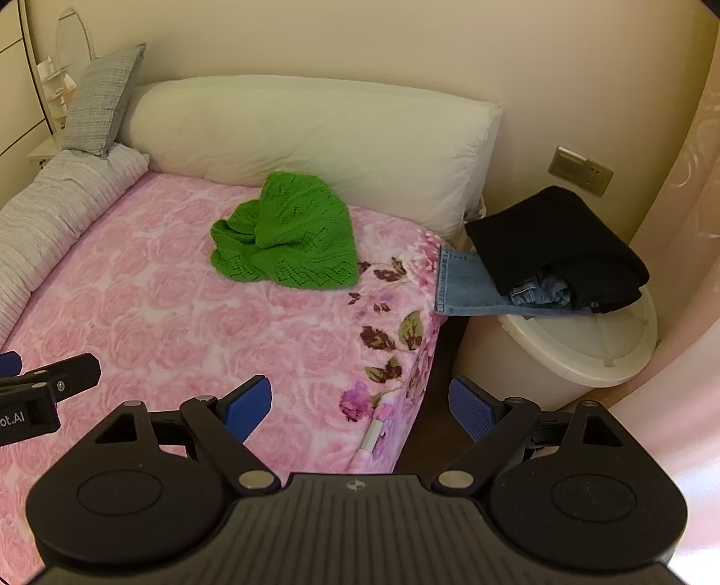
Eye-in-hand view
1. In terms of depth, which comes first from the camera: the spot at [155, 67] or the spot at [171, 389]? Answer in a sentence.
In this photo, of the spot at [155, 67] and the spot at [171, 389], the one closer to the camera is the spot at [171, 389].
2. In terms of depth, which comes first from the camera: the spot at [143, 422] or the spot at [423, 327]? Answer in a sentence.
In this photo, of the spot at [143, 422] and the spot at [423, 327], the one closer to the camera is the spot at [143, 422].
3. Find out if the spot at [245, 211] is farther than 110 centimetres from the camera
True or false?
False
